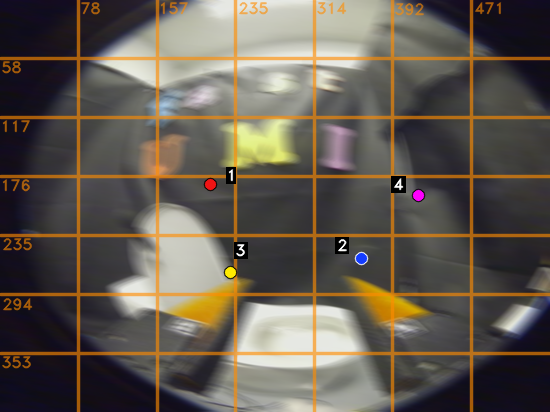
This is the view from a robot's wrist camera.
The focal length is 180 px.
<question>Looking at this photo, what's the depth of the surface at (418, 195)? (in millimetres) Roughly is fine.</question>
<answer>709 mm</answer>
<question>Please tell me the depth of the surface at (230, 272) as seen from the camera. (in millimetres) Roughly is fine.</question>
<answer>1113 mm</answer>
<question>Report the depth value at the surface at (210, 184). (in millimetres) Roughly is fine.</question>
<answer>1073 mm</answer>
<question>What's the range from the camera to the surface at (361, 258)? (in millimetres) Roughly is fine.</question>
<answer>1003 mm</answer>
